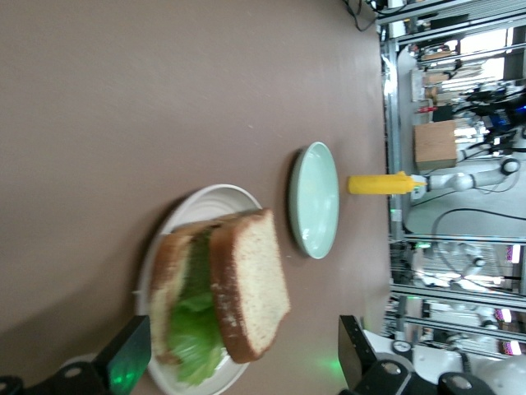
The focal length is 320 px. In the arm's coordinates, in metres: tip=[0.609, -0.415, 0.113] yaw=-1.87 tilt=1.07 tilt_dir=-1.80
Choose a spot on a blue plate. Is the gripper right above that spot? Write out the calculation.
Blue plate: at (315, 192)
Spot straight below the gripper: (98, 289)
Offset right in the image ≈ 0.424 m
Offset up in the image ≈ 0.062 m
Image right, in the arm's axes = (cos(yaw), sin(yaw)) = (cos(-1.87), sin(-1.87)) = (-0.295, -0.956)
Image up, in the arm's axes = (-sin(yaw), cos(yaw)) = (0.956, -0.295)
Move = offset right * image right + offset up * image up = 0.424 * (-0.295, -0.956) + 0.062 * (0.956, -0.295) = (-0.066, -0.424) m
Target = tip + move = (0.609, -0.415) + (-0.066, -0.424) = (0.543, -0.839) m
Distance to move = sqrt((-0.066)^2 + (-0.424)^2) = 0.429 m
Lined up (within 0.02 m)? 0.429 >= 0.02, so no
